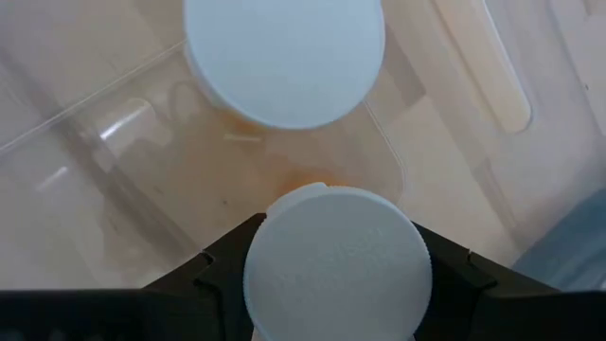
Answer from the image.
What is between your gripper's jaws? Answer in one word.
Bottle
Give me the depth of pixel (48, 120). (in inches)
4.6 in.
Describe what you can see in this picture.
Two orange containers with round white lids are seen from above, one between the dark jaws of the gripper and the other in a clear plastic tray.
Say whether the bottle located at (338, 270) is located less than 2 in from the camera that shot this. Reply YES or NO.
NO.
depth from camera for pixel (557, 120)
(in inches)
7.0 in.
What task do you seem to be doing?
You seem to be picking up a white-capped bottle from a clear tray or placing it there.
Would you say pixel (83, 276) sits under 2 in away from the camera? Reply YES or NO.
NO.
